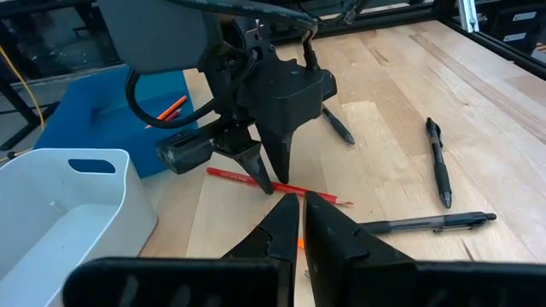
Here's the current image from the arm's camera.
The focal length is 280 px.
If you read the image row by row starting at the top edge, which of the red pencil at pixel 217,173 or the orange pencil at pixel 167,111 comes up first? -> the orange pencil
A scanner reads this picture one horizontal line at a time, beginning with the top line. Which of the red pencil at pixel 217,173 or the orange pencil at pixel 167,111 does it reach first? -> the orange pencil
